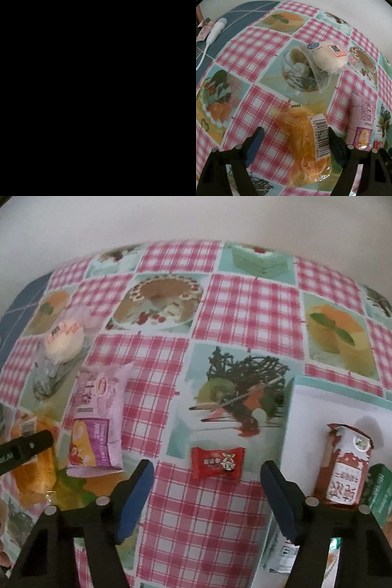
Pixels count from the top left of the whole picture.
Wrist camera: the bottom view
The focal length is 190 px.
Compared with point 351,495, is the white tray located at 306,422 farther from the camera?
yes
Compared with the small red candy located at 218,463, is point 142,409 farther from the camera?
yes
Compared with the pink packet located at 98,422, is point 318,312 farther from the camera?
yes
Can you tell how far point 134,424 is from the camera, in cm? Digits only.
17.0
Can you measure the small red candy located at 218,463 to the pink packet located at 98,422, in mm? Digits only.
98
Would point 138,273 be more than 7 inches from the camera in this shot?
yes
